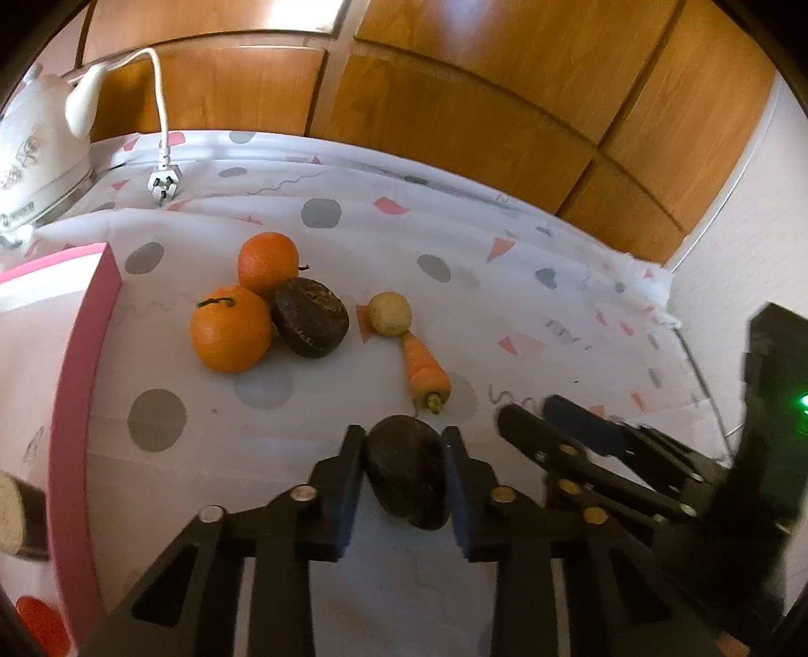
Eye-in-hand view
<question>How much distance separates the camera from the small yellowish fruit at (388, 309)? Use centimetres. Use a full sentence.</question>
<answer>The camera is separated from the small yellowish fruit at (388, 309) by 17.3 centimetres.</answer>
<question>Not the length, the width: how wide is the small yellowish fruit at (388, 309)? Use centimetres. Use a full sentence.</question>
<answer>A gripper closing on the small yellowish fruit at (388, 309) needs an opening of about 2.4 centimetres.</answer>
